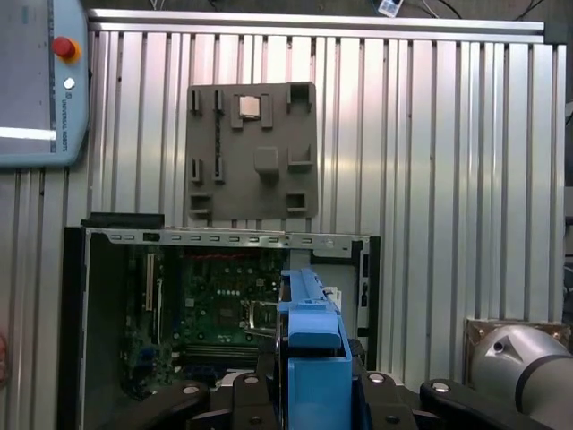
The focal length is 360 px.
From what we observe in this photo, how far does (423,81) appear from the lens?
1.914 feet

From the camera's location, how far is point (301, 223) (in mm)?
575

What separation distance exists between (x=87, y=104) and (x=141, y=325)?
0.355 meters

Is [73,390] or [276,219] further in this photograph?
[276,219]

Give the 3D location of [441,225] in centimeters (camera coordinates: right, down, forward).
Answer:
(25.7, 1.0, 57.7)

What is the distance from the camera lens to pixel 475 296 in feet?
1.883

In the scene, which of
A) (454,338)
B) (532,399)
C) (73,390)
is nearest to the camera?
(73,390)

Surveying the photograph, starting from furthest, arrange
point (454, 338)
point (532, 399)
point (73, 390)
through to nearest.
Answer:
point (454, 338) > point (532, 399) > point (73, 390)

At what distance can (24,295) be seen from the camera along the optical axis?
0.573m

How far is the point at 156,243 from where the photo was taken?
0.401 metres

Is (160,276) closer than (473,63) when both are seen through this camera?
Yes

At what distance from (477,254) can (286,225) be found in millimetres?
316

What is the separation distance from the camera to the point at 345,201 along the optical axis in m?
0.578

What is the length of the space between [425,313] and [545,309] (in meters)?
0.197

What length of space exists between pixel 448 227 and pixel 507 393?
0.250 meters

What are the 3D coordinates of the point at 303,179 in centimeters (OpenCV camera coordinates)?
(3.1, -6.3, 56.9)

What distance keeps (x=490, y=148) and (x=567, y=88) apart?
0.576 feet

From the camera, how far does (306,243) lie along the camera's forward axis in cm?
40.2

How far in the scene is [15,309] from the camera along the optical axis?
572 mm

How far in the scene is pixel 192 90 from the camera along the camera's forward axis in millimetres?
552

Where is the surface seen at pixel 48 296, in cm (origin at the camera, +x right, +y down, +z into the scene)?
(-38.4, 12.7, 57.3)

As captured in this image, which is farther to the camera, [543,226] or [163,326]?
[543,226]

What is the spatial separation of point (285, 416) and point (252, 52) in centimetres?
57.8
